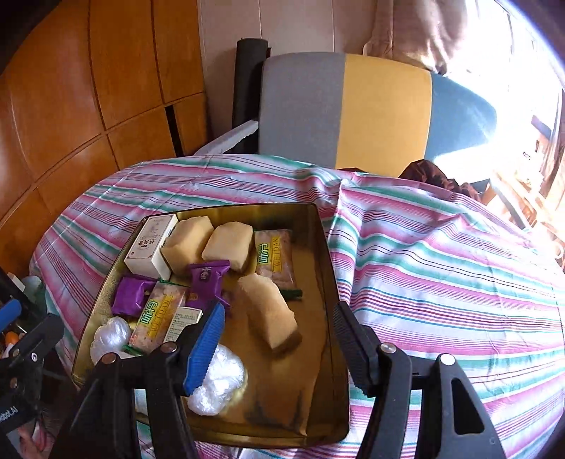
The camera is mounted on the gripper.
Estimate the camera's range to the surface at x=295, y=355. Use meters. Roughly 0.204 m
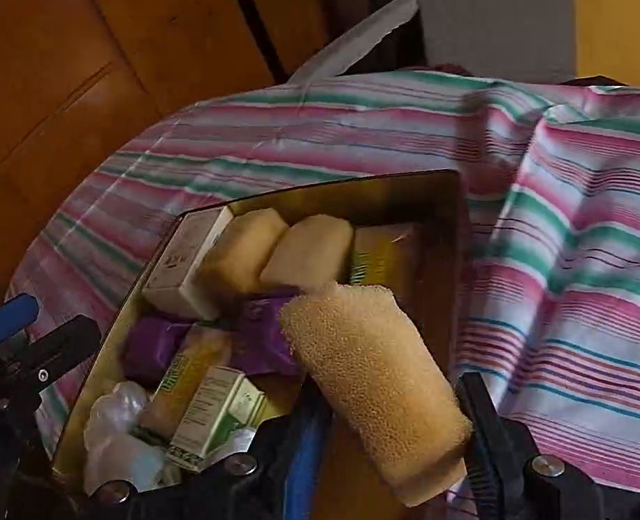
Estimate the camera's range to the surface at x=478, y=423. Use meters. Roughly 0.089 m
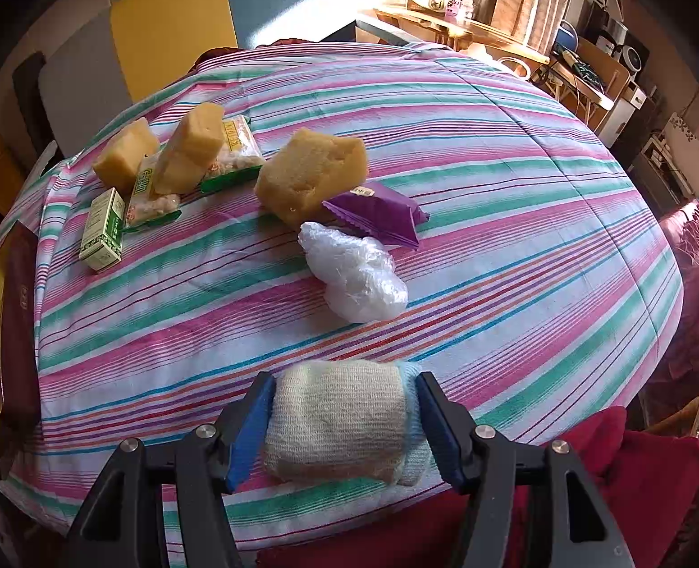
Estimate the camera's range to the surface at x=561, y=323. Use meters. Roughly 0.157 m
